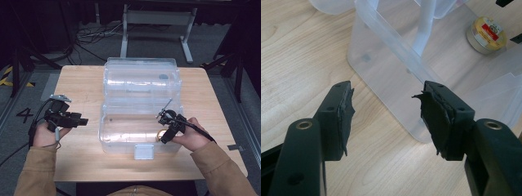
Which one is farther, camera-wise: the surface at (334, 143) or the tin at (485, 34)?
the tin at (485, 34)
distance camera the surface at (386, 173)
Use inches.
approximately 8 inches
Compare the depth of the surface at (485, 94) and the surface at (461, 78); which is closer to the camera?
the surface at (485, 94)
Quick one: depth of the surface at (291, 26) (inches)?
approximately 9 inches
